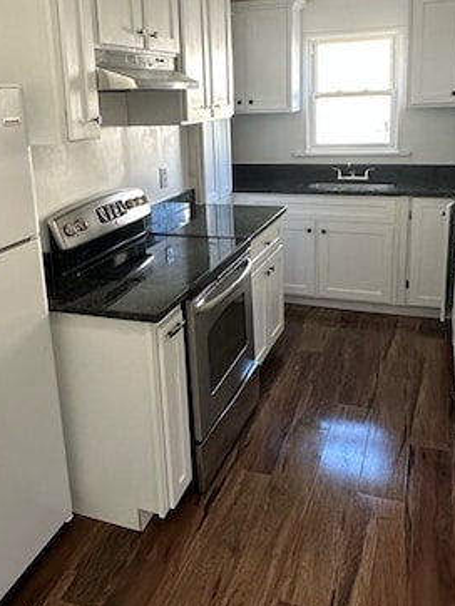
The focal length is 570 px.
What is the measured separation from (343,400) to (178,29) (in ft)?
7.03

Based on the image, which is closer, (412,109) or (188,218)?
(188,218)

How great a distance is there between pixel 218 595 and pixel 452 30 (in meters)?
3.61

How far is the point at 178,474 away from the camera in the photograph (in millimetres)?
2366

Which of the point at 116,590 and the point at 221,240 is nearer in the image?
the point at 116,590

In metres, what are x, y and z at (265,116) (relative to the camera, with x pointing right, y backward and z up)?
(0.30, -4.56, 1.56)

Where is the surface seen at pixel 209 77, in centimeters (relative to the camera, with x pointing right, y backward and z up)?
(-11, -330, 138)

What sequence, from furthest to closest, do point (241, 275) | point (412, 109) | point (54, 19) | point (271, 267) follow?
point (412, 109) > point (271, 267) > point (241, 275) > point (54, 19)

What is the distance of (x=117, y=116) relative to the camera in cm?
289

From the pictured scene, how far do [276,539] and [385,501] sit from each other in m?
0.50

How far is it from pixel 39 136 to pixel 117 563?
5.19ft

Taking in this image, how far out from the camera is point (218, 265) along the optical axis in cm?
251

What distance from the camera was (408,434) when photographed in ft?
9.64

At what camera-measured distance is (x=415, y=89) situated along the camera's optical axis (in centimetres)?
395

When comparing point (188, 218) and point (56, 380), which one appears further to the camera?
point (188, 218)

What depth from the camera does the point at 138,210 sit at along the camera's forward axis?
2.86 m

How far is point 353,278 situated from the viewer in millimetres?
4203

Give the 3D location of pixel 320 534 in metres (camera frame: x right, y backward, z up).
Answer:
(0.34, -2.36, -0.84)

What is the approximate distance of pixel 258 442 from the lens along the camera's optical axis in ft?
9.48

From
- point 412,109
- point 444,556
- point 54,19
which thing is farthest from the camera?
point 412,109

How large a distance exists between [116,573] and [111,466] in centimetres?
35

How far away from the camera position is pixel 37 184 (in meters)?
2.31

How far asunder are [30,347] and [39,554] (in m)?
0.80
